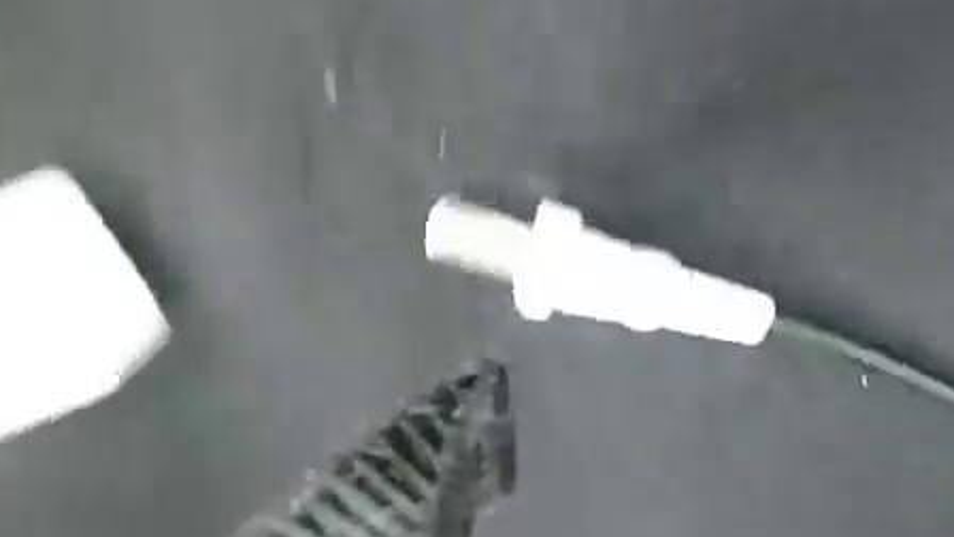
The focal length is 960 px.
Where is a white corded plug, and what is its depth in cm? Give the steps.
Location: (561, 267)
Opposite edges: (430, 210), (728, 342)
Span in the image = sqrt((728 - 430)^2 + (342 - 210)^2) = 326 px
Actual span ≈ 5.3 cm
Distance = focal length * actual span / span in the image = 960 * 5.3 / 326 = 15.6 cm
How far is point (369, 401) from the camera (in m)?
0.170
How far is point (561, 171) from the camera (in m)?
0.149
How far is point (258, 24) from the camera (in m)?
0.144
